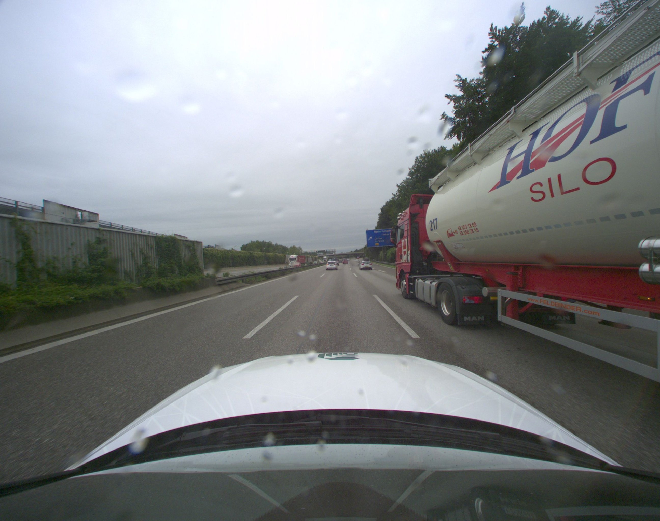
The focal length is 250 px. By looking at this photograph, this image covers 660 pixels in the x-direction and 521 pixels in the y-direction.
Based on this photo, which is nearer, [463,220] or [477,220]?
[477,220]

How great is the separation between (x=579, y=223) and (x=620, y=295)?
878 mm

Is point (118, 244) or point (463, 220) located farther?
point (118, 244)

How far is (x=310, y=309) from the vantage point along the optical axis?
7.67 m

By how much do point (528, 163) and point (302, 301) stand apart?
770 cm

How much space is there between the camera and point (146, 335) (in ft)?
17.4

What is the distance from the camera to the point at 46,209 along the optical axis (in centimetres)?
4837

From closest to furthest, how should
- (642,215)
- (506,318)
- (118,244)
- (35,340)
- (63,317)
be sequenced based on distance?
(642,215), (506,318), (35,340), (63,317), (118,244)

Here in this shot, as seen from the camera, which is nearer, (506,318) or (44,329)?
(506,318)

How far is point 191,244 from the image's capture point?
480 inches

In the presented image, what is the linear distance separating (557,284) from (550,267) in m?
0.43

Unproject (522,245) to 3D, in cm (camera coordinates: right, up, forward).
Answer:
(290, 21, 380)

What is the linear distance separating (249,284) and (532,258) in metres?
15.3

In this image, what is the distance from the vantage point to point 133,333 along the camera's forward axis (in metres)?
5.38

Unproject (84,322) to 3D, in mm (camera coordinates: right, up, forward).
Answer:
(-5918, -1474, 5842)

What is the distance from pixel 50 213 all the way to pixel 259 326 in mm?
70406

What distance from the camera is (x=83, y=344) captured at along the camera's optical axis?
15.4 feet

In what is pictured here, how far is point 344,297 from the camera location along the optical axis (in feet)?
33.6

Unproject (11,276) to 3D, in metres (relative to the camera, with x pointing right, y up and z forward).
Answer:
(-7.13, -0.39, 5.45)

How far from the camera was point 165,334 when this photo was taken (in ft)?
17.5

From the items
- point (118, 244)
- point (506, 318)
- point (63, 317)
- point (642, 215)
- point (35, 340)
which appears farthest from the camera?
point (118, 244)

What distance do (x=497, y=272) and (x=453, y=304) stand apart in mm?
1191

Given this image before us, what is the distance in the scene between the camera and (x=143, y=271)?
905 centimetres
